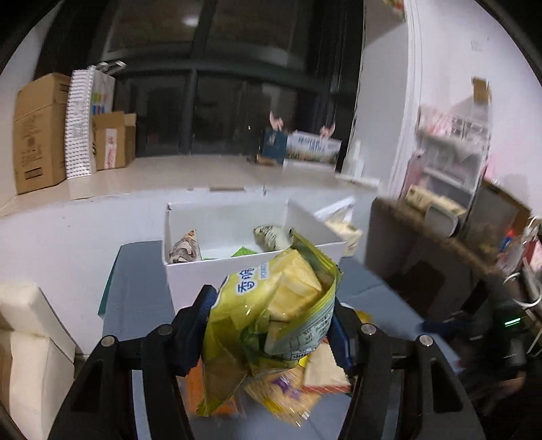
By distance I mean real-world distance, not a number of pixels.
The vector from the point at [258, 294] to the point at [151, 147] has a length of 39.5 in.
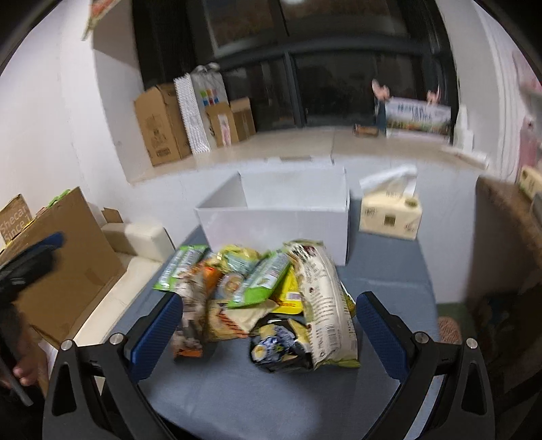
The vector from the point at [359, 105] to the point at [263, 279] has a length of 38.7 in.
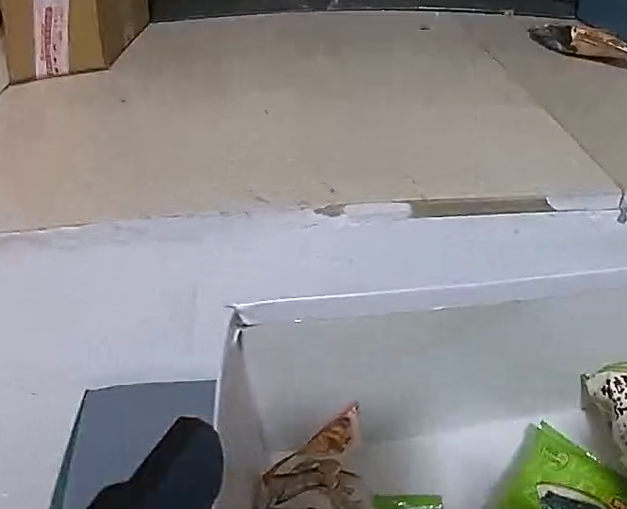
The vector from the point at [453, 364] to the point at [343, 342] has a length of 2.5 in.
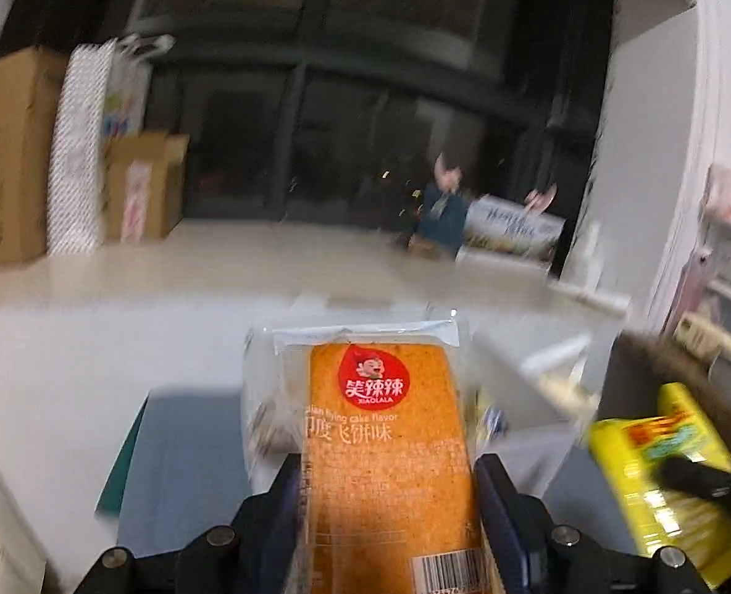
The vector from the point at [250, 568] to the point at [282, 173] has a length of 37.5 in.
